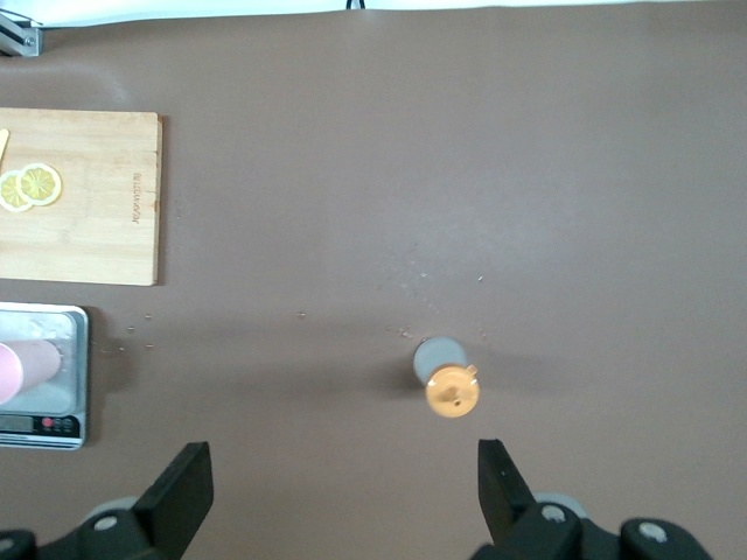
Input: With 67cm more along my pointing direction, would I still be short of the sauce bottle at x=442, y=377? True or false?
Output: false
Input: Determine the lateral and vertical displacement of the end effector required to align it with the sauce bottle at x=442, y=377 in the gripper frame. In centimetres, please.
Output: 8.3cm right; 7.6cm down
